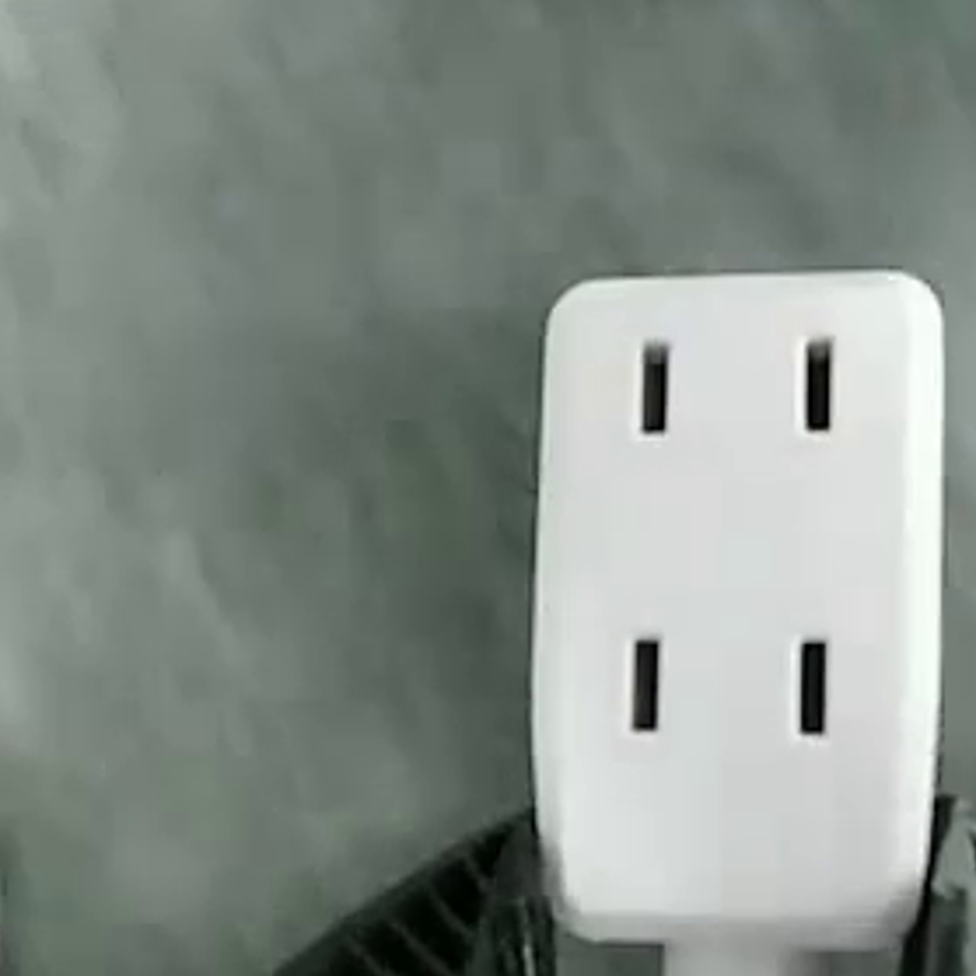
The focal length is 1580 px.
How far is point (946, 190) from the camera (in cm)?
13.1
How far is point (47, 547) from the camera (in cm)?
15.3
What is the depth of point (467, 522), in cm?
14.4
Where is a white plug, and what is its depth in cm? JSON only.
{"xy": [739, 571], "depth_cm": 11.9}
